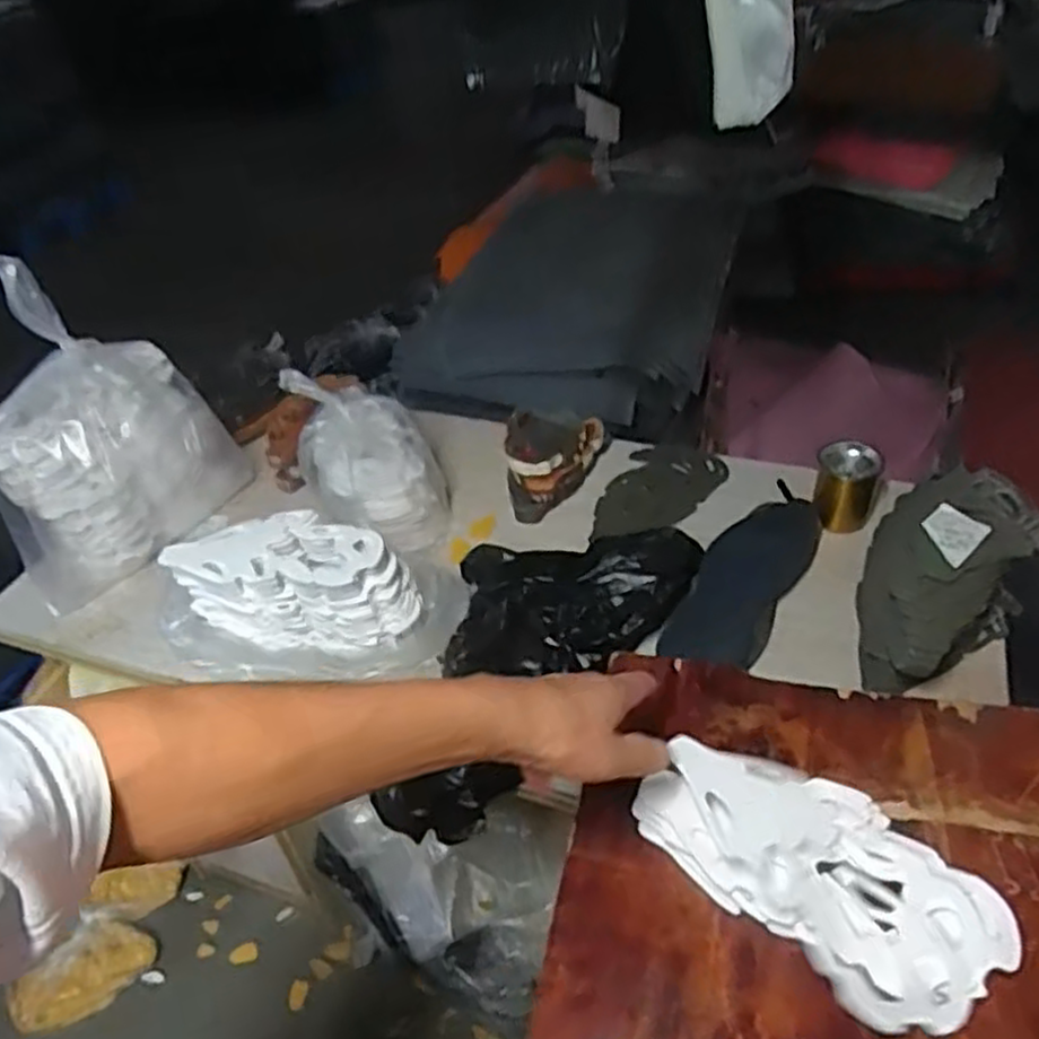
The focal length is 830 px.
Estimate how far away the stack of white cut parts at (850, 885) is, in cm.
56.5
